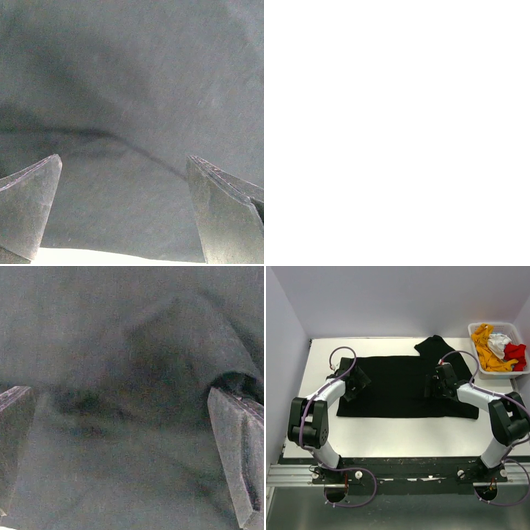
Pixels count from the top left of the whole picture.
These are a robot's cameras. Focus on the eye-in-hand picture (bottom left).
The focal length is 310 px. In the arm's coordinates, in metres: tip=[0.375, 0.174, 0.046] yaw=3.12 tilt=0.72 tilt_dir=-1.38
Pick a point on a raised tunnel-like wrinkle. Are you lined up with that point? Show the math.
Raised tunnel-like wrinkle: pixel (211, 351)
Spot straight below the gripper: (127, 385)
Offset right in the picture ≈ 0.042 m
Offset up in the picture ≈ 0.019 m
Picture right, in the arm's axes = (cos(yaw), sin(yaw)) = (cos(3.12), sin(3.12)) = (-1.000, 0.022)
Picture up, in the arm's axes = (-sin(yaw), cos(yaw)) = (-0.022, -1.000)
Move = offset right × picture right + offset up × picture up = 0.042 × (-1.000, 0.022) + 0.019 × (-0.022, -1.000) = (-0.042, -0.018) m
New position = tip + move = (0.375, 0.174) + (-0.042, -0.018) = (0.333, 0.156) m
Length of the move = √((-0.042)² + (-0.018)²) = 0.046 m
Lined up (within 0.02 m)? 0.046 ≥ 0.02, so no
